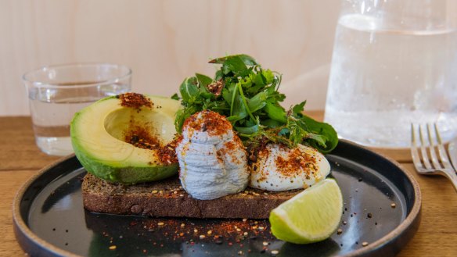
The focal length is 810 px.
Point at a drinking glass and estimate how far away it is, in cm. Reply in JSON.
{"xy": [68, 98], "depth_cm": 63.5}
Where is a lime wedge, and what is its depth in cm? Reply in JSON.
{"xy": [309, 214], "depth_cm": 46.6}
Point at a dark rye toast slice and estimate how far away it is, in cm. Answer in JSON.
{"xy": [176, 200], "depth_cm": 50.9}
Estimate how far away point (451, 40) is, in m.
0.641
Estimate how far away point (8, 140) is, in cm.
69.7
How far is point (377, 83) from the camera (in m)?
0.654
